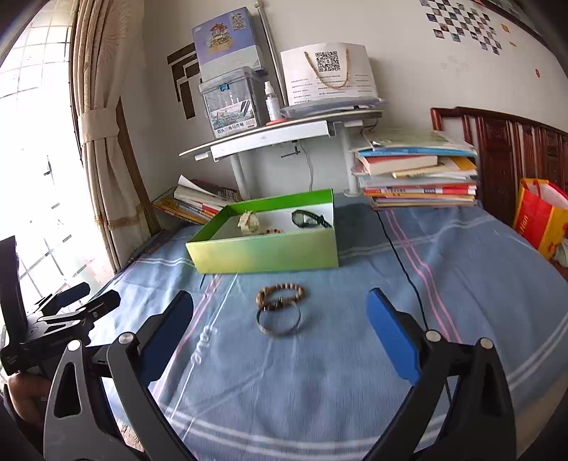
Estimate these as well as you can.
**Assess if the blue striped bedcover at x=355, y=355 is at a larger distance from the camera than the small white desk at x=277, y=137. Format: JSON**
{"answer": false}

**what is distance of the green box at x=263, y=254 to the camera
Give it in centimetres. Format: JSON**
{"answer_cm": 36.2}

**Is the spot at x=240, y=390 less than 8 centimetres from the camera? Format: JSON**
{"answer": false}

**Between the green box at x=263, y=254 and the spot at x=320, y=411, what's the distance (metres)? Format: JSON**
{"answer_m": 0.257}

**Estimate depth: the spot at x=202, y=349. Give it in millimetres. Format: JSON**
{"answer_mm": 250}

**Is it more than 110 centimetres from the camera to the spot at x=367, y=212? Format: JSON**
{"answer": false}

